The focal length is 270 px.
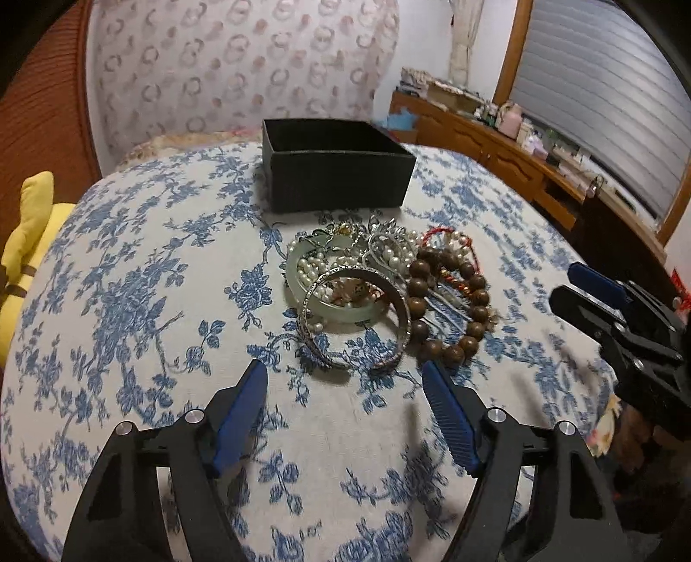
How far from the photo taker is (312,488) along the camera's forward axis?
0.095 m

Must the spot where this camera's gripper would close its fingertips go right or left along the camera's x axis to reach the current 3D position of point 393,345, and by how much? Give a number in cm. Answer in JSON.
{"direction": "right", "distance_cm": 2.9}

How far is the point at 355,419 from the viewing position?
0.121 metres

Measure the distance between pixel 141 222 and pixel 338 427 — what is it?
9.61 inches

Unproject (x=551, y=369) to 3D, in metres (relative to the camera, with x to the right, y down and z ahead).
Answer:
(0.159, 0.058, 0.153)

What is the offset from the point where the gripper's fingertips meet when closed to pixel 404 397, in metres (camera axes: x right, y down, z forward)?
(0.032, 0.020, 0.001)

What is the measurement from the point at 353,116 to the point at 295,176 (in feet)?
7.075

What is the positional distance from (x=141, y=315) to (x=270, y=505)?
0.444 ft

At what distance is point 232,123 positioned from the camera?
62.42 inches

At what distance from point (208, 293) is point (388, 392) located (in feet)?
0.409

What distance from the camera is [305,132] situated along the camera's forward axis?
27.1cm

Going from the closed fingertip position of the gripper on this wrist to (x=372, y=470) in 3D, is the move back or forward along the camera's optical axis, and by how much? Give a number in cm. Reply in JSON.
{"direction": "back", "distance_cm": 2.6}

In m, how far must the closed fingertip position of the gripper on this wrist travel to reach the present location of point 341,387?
0.013

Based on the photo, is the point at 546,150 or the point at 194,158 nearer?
the point at 194,158

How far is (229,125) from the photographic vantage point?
1.588 meters

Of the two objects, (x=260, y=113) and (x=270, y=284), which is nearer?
(x=270, y=284)

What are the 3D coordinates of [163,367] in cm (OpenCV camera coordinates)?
(-10.0, 4.0, 11.8)

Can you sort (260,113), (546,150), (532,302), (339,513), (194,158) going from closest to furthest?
(339,513) < (532,302) < (194,158) < (546,150) < (260,113)

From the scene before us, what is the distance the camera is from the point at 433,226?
243mm

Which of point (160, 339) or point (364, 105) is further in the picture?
point (364, 105)

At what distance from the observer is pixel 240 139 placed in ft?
3.456

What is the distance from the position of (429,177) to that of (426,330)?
0.268 meters

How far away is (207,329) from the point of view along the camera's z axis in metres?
0.139

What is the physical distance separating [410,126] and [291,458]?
210.5 cm

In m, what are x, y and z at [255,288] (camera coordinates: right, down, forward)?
(-0.057, -0.003, 0.163)

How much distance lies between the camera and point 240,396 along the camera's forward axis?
87mm

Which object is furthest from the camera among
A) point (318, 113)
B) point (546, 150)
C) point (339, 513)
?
point (318, 113)
